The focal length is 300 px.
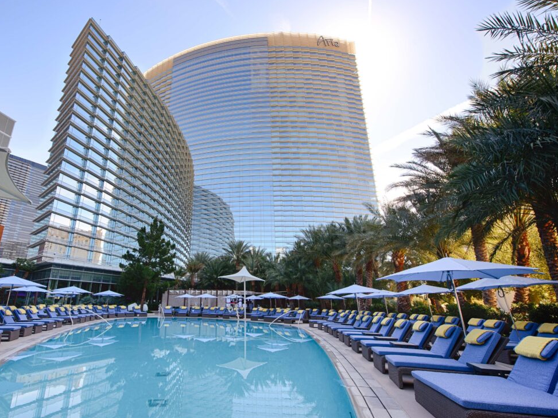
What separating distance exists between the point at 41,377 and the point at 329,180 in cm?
7450

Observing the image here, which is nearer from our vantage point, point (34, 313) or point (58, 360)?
point (58, 360)

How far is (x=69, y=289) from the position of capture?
2298 centimetres

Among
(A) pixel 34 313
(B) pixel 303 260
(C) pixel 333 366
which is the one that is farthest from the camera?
(B) pixel 303 260

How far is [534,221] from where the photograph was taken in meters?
9.96

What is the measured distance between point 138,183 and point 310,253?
118 feet

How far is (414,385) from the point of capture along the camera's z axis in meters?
4.13

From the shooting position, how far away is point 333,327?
562 inches

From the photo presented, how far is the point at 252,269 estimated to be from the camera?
41.8 metres

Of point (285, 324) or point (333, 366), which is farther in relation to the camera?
point (285, 324)

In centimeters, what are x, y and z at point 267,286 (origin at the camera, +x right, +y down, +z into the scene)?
(-166, 1171, 4437)

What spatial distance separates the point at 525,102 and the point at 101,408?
35.0ft

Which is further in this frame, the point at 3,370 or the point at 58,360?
the point at 58,360

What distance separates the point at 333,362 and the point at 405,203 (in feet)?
41.5

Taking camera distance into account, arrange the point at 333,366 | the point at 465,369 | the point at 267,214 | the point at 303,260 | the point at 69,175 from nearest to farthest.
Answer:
1. the point at 465,369
2. the point at 333,366
3. the point at 303,260
4. the point at 69,175
5. the point at 267,214

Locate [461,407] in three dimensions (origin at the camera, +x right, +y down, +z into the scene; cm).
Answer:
(174, 189, 280)

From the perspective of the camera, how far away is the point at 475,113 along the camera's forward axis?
8.92m

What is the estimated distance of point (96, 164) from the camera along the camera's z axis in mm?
43258

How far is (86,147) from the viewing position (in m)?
41.9

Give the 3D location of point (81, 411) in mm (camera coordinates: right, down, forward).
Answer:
(-2984, 3070, 4486)

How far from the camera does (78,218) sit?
39771 millimetres

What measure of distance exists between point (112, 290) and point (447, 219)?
44.7 metres

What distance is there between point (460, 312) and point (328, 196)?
69.8 metres
